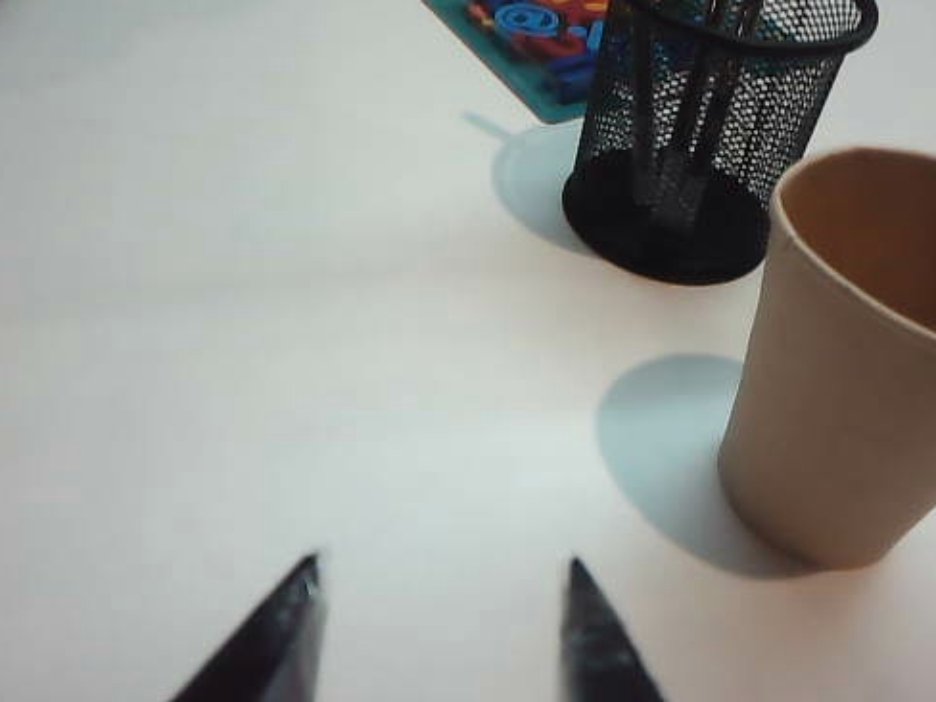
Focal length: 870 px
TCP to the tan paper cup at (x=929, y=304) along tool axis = 0.137 metres
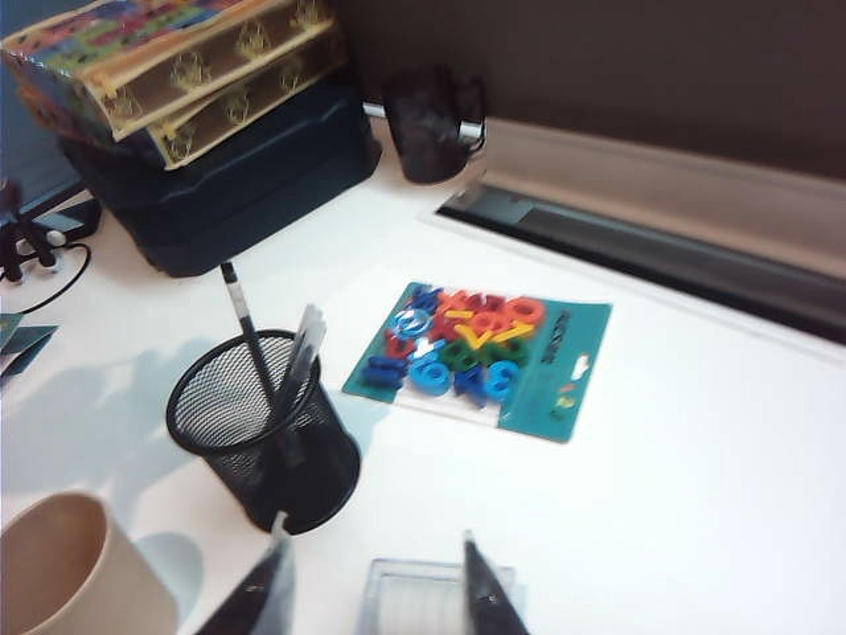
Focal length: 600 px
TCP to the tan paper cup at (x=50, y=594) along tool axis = 0.134 metres
